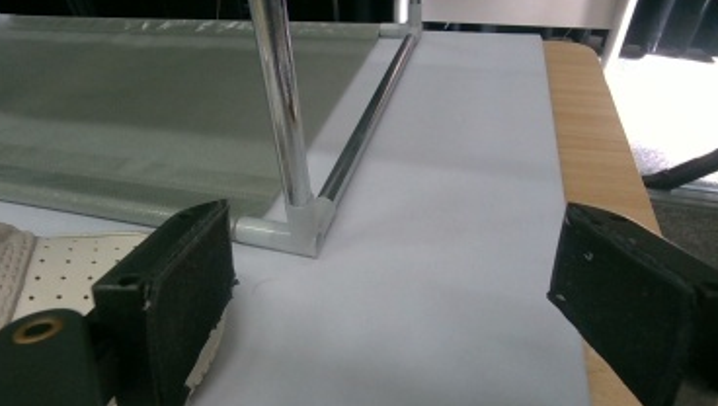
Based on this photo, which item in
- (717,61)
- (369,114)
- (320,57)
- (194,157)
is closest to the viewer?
(194,157)

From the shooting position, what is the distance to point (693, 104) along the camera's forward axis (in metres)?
1.37

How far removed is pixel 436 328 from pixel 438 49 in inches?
10.74

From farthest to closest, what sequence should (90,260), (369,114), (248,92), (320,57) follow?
1. (320,57)
2. (248,92)
3. (369,114)
4. (90,260)

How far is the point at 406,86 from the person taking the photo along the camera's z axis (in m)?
0.30

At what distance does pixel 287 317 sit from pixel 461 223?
8.6 cm

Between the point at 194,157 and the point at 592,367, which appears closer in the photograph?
the point at 592,367

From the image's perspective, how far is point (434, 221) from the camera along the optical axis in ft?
0.62

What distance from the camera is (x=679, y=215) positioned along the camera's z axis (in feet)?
3.31

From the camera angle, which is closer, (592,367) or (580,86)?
(592,367)

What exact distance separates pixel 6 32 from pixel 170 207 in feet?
1.40

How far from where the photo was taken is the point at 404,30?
1.216 ft

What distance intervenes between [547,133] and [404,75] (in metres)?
0.12

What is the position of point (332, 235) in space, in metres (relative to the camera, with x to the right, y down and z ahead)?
(-0.011, 0.014, 0.184)

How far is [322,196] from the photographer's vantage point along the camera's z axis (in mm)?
194

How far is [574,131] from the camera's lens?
263 mm

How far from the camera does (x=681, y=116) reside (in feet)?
4.32

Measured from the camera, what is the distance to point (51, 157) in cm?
24.2

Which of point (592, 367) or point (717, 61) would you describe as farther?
point (717, 61)

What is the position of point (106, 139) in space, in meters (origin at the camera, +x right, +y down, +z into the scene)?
(-0.155, -0.039, 0.255)

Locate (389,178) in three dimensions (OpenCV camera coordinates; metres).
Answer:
(0.015, -0.012, 0.215)

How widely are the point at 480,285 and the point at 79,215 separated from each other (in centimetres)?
18.8
